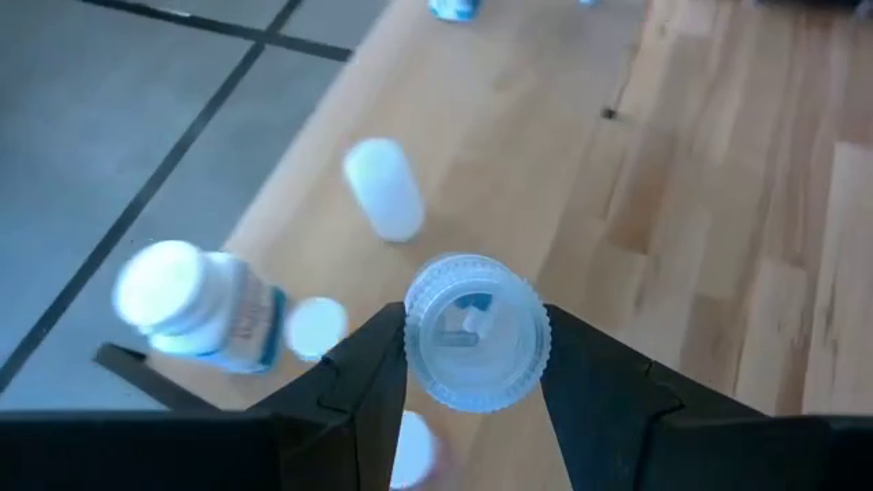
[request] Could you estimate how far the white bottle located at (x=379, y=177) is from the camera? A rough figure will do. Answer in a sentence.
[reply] In this image, the depth of the white bottle located at (x=379, y=177) is roughly 222 millimeters.
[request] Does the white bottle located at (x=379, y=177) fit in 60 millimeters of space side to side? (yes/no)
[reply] yes
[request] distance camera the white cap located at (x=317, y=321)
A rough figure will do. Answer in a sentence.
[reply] The camera's distance to the white cap located at (x=317, y=321) comes out to 189 millimeters.
